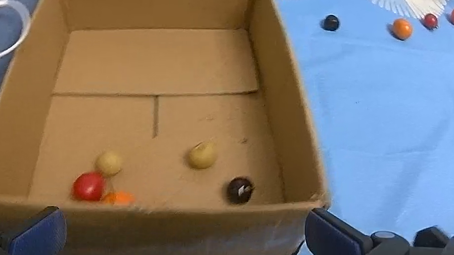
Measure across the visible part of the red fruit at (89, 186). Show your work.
Physical size: about 3.2 cm
Opposite edges: (72, 186), (104, 186)
Size in the image = 104 - 72 = 32 px
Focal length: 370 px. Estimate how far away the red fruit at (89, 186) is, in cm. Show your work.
Depth = focal length * physical size / size in the image = 370 * 3.2 / 32 = 37.0 cm
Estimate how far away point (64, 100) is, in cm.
44.6
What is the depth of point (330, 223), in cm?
11.4
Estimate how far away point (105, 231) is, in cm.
27.3
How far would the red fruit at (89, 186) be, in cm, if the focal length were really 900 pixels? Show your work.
Depth = focal length * physical size / size in the image = 900 * 3.2 / 32 = 90.0 cm
